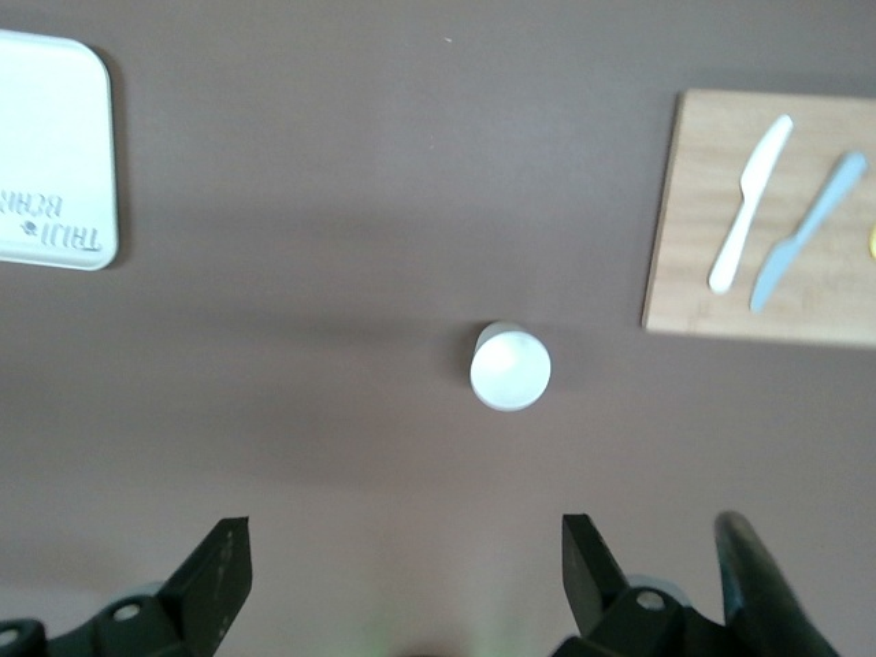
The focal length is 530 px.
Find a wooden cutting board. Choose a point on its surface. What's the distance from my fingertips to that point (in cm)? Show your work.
Where the fingertips would meet: at (406, 523), depth ≈ 16.4 cm
Wooden cutting board: at (823, 301), depth ≈ 55.3 cm
Forward = object depth - fingertip depth = 55.3 - 16.4 = 38.9 cm
Right of the fingertips ≈ 41.4 cm
Down from the fingertips ≈ -9.0 cm
Straight-line distance = sqrt(forward^2 + right^2 + down^2) = sqrt(38.9^2 + 41.4^2 + (-9.0)^2) = 57.5 cm
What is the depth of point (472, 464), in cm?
62.3
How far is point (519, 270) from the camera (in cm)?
56.0
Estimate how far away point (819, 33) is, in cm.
49.4
